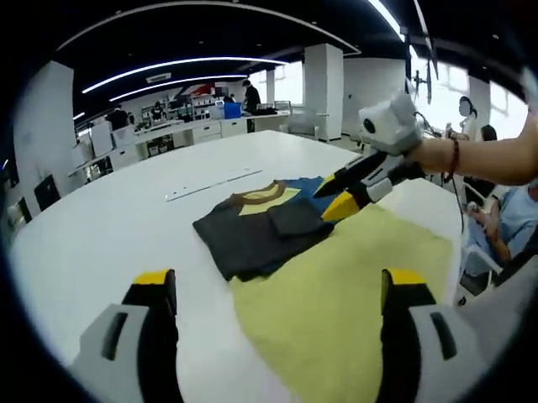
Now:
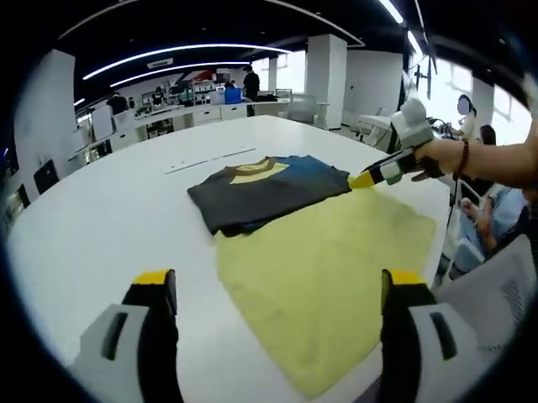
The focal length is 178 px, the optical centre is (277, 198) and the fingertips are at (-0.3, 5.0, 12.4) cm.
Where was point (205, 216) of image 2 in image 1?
[216, 257]
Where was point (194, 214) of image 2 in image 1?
[203, 254]
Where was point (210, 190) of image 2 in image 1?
[218, 224]
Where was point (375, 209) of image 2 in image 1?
[391, 235]
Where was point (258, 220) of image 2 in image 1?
[274, 261]
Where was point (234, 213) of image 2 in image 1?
[248, 254]
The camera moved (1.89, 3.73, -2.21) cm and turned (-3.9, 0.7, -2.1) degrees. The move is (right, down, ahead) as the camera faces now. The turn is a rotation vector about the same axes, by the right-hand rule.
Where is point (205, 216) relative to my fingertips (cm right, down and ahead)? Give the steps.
In image 1: (216, 257)
Lens distortion: too large to triangulate
Estimated depth ~ 25.7 cm
Right of the camera ~ -11.1 cm
Down from the camera ~ 2.8 cm
From the fingertips = (right, down, depth) - fingertips = (-11.1, 2.8, 25.7) - (-0.3, 5.0, 12.4) = (-10.8, -2.2, 13.3) cm
Between the fingers? no
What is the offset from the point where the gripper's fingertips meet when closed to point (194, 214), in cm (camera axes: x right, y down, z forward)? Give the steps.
In image 1: (203, 254)
Lens distortion: too large to triangulate
Estimated depth ~ 27.8 cm
Right of the camera ~ -14.1 cm
Down from the camera ~ 2.8 cm
From the fingertips = (right, down, depth) - fingertips = (-14.1, 2.8, 27.8) - (-0.3, 5.0, 12.4) = (-13.8, -2.2, 15.4) cm
Between the fingers? no
